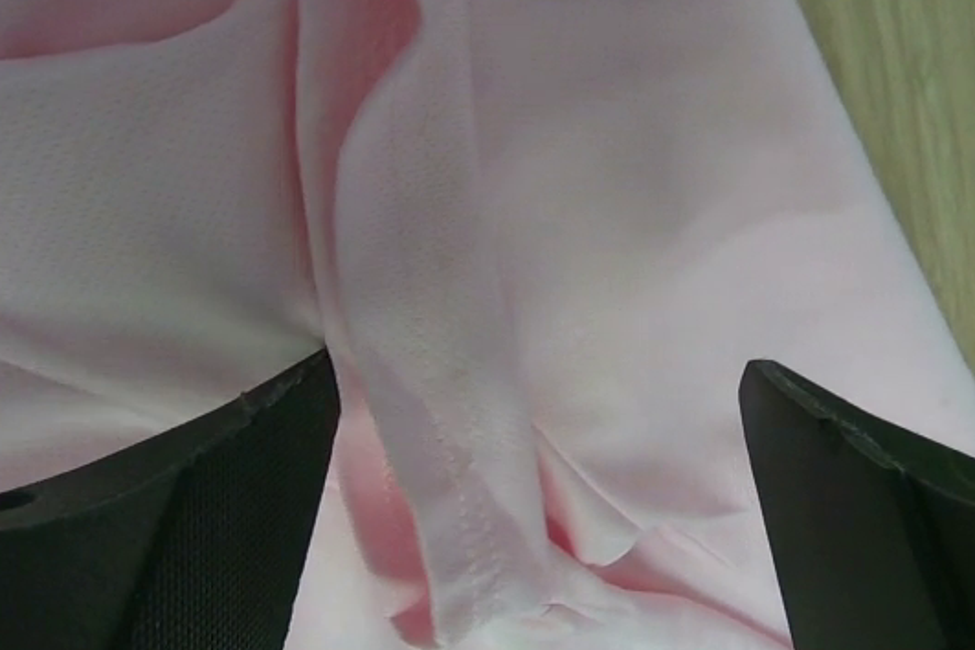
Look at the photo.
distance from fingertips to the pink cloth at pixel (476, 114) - 5.4 centimetres
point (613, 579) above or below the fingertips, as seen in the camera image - below
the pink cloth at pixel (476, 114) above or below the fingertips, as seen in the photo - above
